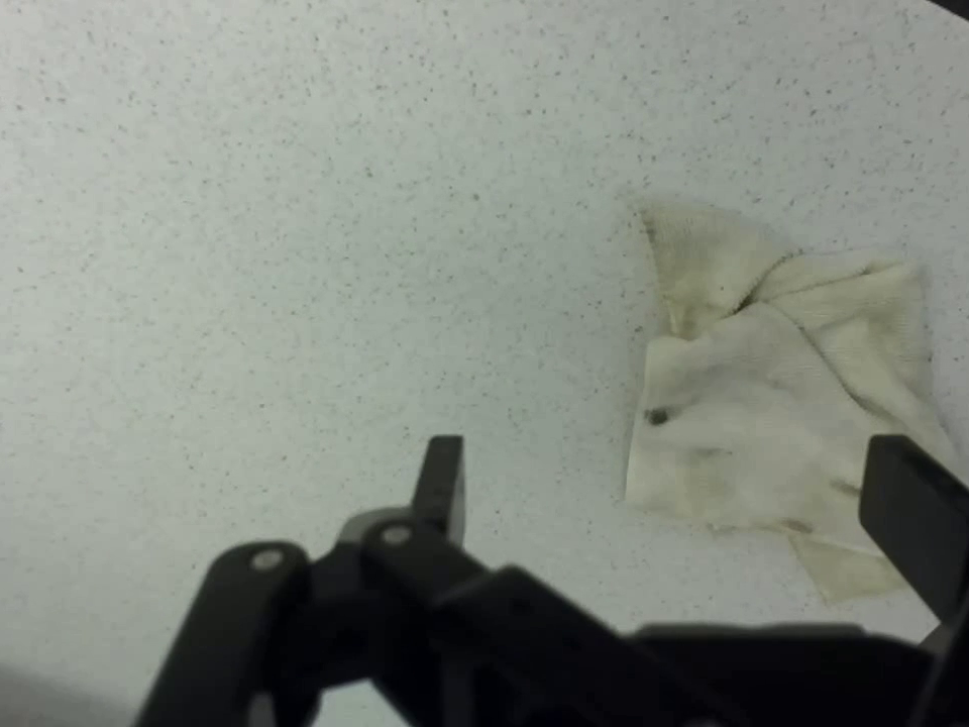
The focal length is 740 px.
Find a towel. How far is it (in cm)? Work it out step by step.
Pixel: (745, 404)
Edge pixels: (640, 394), (935, 406)
Span in the image = √((935 − 640)² + (406 − 394)²) = 295 px
Physical span ≈ 14.3 cm
Distance from the camera = focal length × physical span / span in the image = 740 × 14.3 / 295 = 35.9 cm
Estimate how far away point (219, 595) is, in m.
0.101
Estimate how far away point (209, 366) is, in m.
0.390
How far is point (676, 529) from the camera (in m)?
0.421
